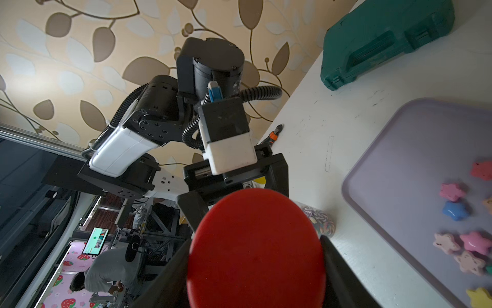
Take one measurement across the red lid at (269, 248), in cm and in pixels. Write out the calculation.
Real size ≈ 6.6 cm
Edges: (190, 248), (321, 248)
Size in the image = 321 - 190 = 131 px
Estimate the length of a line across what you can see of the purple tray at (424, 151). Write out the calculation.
Real size ≈ 26.0 cm
Edges: (416, 99), (416, 270)
Size in the image = 270 - 99 = 171 px
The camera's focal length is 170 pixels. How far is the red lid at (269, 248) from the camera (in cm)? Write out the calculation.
Distance = focal length · real size / size in the image = 170 · 6.6 / 131 = 8.6 cm
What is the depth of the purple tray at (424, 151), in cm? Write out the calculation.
Distance = focal length · real size / size in the image = 170 · 26.0 / 171 = 25.8 cm
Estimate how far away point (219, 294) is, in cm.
7.8
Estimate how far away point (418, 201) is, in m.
0.265
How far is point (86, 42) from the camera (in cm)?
53.8
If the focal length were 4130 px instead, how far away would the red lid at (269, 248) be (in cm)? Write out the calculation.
Distance = focal length · real size / size in the image = 4130 · 6.6 / 131 = 208.1 cm
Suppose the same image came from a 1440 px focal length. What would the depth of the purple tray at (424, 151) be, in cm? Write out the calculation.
Distance = focal length · real size / size in the image = 1440 · 26.0 / 171 = 218.9 cm
